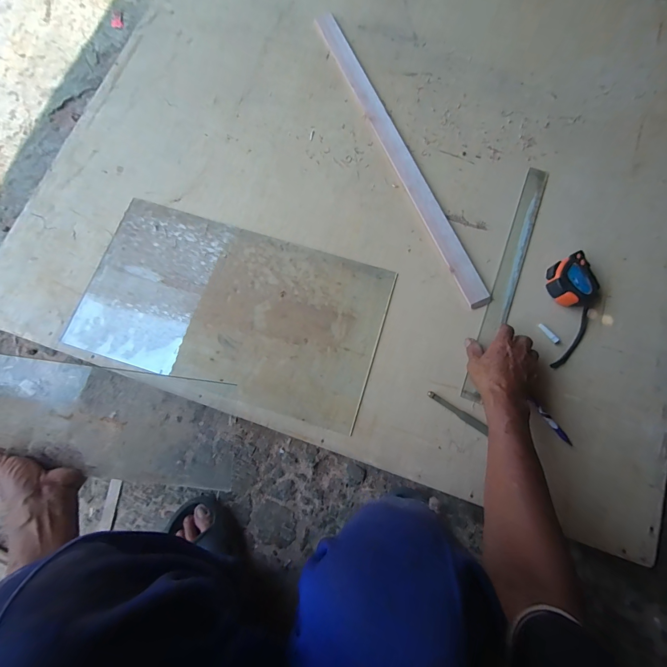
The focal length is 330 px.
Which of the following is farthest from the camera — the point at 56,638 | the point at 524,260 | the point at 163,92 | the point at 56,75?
the point at 56,75

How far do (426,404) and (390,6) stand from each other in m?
0.878

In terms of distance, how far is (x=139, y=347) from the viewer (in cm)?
58.2

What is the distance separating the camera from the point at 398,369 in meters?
0.570

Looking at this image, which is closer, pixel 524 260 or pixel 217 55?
pixel 524 260

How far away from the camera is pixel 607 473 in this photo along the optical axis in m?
0.524

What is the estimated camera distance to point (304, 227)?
2.096 feet

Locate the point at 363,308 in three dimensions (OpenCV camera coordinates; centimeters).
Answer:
(5.3, -4.5, 59.7)

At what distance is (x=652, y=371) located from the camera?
21.58 inches

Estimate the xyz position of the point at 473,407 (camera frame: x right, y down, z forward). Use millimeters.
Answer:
(231, 122, 549)

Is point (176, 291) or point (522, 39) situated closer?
point (176, 291)

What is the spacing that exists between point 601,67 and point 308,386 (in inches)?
35.07

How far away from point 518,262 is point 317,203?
0.389 meters

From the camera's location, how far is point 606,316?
0.576 meters

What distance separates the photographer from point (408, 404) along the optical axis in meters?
0.554

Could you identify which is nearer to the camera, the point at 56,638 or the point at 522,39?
the point at 56,638

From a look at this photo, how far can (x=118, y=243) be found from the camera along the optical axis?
0.629 m

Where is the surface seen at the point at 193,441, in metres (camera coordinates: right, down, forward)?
(-0.252, 0.195, 0.601)

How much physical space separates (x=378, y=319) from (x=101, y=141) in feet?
2.194

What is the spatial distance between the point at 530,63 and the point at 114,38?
96.8 centimetres

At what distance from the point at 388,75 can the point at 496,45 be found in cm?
24.6

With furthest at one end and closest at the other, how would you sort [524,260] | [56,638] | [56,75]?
[56,75]
[524,260]
[56,638]

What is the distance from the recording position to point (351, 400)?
0.560 metres
